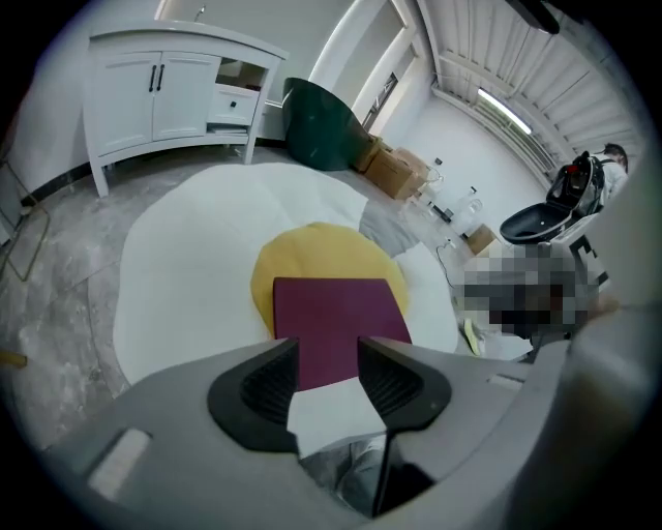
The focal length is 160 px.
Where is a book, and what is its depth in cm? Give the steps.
Location: (336, 317)
Opposite edges: (325, 278), (354, 377)
Apparent size = √((354 − 325)² + (377 − 278)²) = 103 px
Physical size ≈ 14.7 cm
Distance from the camera = focal length × physical size ÷ apparent size = 160 × 14.7 ÷ 103 = 22.8 cm
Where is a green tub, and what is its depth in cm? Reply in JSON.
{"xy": [321, 125], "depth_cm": 95.8}
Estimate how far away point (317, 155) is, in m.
1.202
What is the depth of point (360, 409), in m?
0.179
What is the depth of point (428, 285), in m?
0.417
